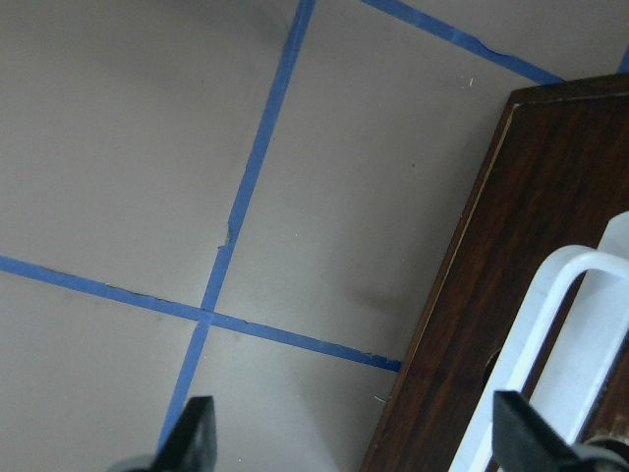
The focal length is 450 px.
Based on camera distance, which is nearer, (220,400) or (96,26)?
(96,26)

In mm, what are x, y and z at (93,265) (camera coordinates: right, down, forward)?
(-155, 22, 310)

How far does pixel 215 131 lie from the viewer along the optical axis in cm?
30.4

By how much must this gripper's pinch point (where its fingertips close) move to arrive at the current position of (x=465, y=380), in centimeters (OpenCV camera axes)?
(8.0, 3.2, 12.4)

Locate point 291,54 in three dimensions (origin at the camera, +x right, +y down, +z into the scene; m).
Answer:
(-0.019, -0.118, 0.302)

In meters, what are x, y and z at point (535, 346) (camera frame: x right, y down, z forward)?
(0.088, 0.046, 0.185)

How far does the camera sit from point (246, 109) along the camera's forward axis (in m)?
0.30

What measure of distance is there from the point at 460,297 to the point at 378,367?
9.4 centimetres

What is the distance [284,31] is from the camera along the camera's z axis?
298mm

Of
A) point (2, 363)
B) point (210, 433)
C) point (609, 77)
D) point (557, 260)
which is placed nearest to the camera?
point (210, 433)

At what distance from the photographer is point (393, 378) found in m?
0.37

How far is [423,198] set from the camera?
340 mm

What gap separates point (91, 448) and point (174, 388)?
7.7 cm

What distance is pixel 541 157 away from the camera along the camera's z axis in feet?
0.91

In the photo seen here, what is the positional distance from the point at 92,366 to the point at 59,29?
226 mm

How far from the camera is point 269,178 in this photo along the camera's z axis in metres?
0.32

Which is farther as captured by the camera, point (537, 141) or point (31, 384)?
point (31, 384)

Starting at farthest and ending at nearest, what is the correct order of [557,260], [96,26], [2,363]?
[2,363]
[96,26]
[557,260]

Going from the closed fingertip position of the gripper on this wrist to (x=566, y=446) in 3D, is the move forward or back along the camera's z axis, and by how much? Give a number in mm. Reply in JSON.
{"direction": "back", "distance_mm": 48}

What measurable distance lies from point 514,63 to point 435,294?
179mm

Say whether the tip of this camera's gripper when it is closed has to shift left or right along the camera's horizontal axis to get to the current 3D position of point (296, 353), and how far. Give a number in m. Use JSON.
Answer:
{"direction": "left", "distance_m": 0.029}

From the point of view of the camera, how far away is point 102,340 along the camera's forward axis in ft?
1.06

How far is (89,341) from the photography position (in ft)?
1.05

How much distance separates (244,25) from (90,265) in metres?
0.19

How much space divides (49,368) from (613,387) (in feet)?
1.12

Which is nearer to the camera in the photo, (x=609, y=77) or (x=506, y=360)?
(x=506, y=360)

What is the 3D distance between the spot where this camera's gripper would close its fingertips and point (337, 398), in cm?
21.9
